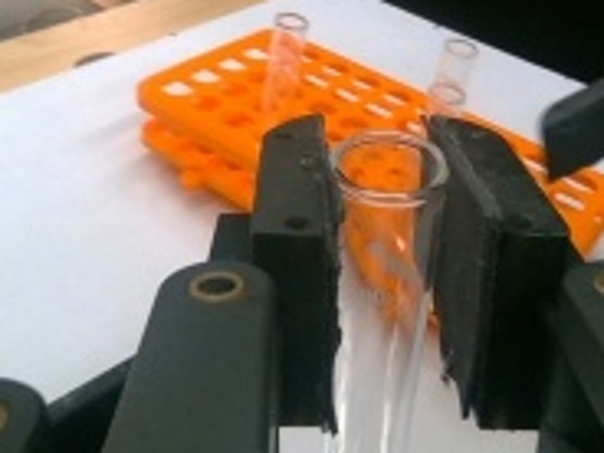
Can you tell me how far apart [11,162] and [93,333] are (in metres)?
0.142

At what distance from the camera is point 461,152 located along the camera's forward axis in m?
0.096

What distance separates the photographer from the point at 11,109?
44.6 centimetres

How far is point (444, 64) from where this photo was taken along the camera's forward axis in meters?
0.318

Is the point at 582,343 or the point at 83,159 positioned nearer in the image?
the point at 582,343

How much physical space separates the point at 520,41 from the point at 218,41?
0.797 meters

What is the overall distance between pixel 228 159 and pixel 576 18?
3.046ft

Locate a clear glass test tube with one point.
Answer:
(382, 264)

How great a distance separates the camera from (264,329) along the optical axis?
0.228ft

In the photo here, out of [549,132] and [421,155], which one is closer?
[421,155]

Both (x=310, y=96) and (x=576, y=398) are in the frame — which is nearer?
(x=576, y=398)

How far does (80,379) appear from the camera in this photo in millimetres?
300

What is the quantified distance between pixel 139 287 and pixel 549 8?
100.2 centimetres

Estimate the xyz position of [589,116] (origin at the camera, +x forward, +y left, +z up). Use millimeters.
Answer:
(215, -88, 34)

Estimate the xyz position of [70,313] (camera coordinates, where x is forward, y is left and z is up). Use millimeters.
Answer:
(325, 104, -39)

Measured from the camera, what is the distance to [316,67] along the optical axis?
0.432 metres

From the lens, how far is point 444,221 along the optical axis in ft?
0.315

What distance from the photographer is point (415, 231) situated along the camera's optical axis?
92 millimetres
